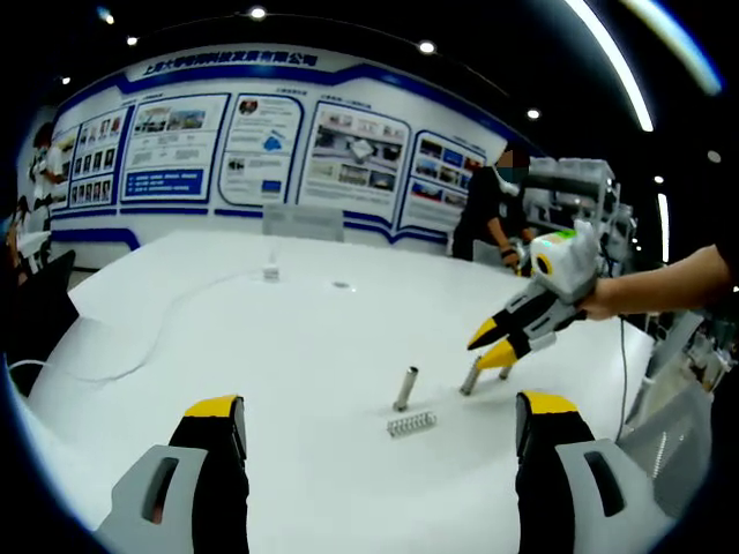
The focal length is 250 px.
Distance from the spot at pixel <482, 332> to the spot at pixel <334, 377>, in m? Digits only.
0.188
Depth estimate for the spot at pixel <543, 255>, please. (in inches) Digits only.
8.3
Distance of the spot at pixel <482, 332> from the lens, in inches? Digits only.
10.7
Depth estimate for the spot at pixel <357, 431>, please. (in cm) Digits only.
20.9
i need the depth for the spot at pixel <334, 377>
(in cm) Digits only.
28.0
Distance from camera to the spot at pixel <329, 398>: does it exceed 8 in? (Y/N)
Y
